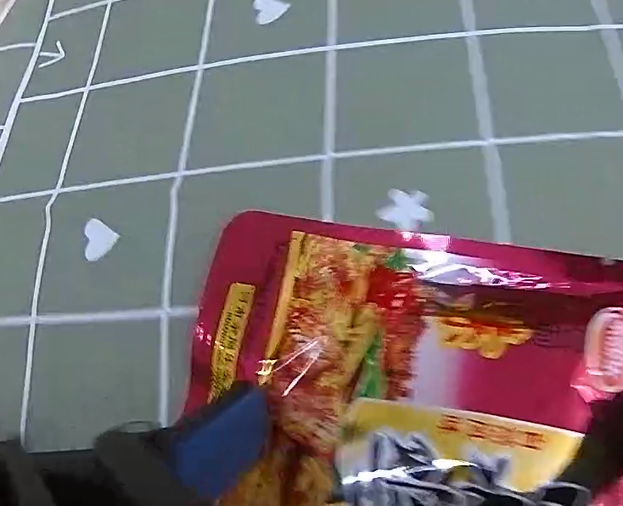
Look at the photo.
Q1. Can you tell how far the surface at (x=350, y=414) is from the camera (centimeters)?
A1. 12.2 centimeters

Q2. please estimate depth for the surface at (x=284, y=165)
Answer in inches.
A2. 7.7 inches

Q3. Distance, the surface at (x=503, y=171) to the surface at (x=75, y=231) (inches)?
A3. 5.5 inches

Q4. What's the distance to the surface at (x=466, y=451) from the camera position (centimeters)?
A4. 11.5 centimeters

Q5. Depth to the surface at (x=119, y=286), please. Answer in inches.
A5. 7.5 inches

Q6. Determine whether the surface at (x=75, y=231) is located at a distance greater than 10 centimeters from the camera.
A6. yep

